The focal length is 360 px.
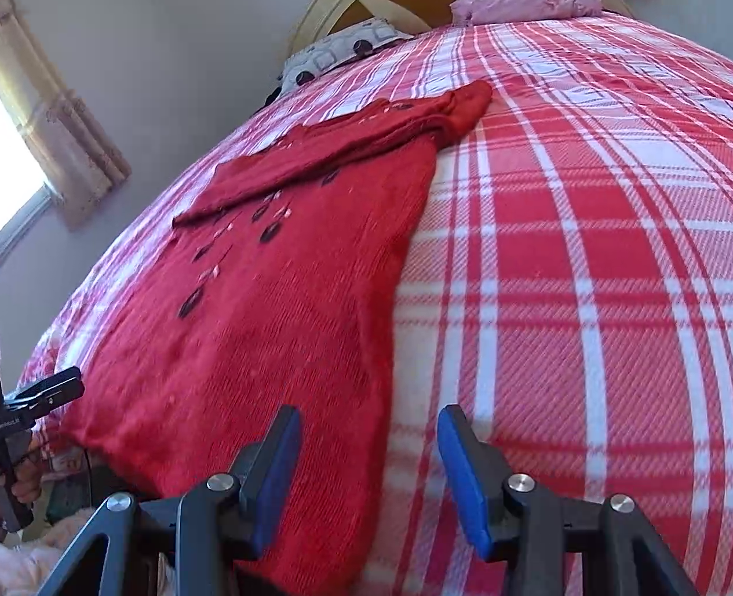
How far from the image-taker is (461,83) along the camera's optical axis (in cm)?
43.6

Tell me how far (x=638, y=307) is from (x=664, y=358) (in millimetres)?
24

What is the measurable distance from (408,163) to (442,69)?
0.464 meters

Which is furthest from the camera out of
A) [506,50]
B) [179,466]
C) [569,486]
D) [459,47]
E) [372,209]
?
[459,47]

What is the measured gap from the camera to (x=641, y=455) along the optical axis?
0.272 feet

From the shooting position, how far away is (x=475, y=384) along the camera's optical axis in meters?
0.128

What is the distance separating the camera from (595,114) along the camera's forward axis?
9.34 inches

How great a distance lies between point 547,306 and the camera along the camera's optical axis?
13.4cm

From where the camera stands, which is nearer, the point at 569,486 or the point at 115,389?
the point at 569,486

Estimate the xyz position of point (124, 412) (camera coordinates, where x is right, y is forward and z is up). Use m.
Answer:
(-0.183, 0.214, -0.083)

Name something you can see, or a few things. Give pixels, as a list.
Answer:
- doubled band (364,135)

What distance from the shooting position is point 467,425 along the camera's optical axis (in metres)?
0.096

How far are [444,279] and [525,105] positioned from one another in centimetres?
26.1

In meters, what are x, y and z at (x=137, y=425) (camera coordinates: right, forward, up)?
(-0.155, 0.193, -0.083)

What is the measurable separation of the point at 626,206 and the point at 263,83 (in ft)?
7.454

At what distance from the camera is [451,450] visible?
0.093 meters

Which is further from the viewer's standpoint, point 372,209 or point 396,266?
point 372,209

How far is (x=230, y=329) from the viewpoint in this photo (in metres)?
0.210
